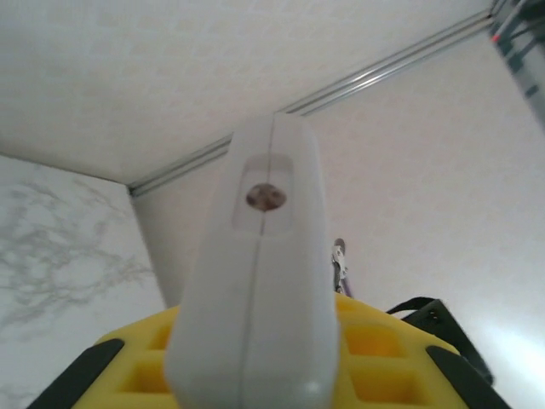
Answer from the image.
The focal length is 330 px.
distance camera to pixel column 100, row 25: 39.3 cm
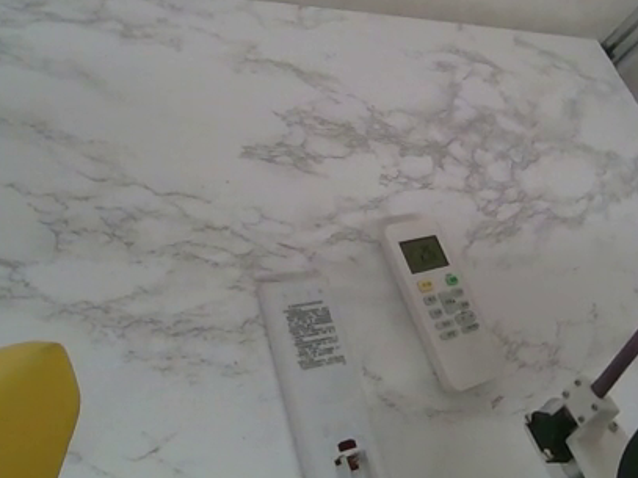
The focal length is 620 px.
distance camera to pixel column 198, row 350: 38.3 cm
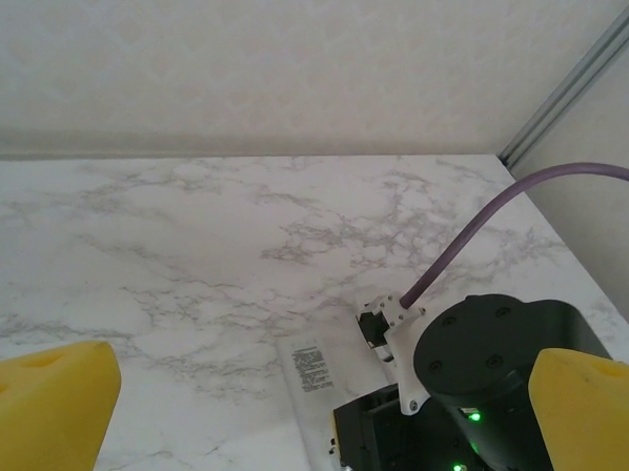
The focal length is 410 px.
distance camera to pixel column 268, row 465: 35.8 cm
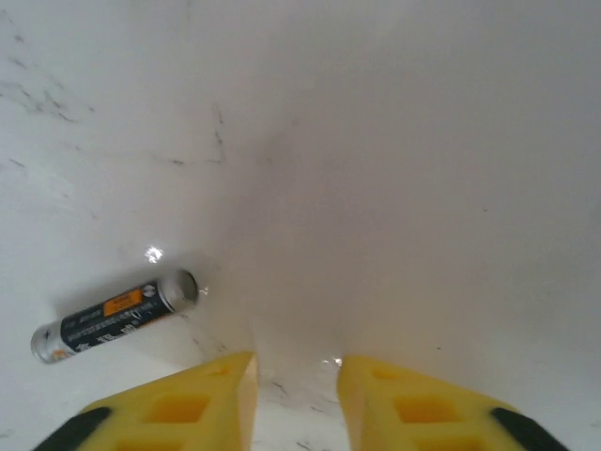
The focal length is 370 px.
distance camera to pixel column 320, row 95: 7.4 cm
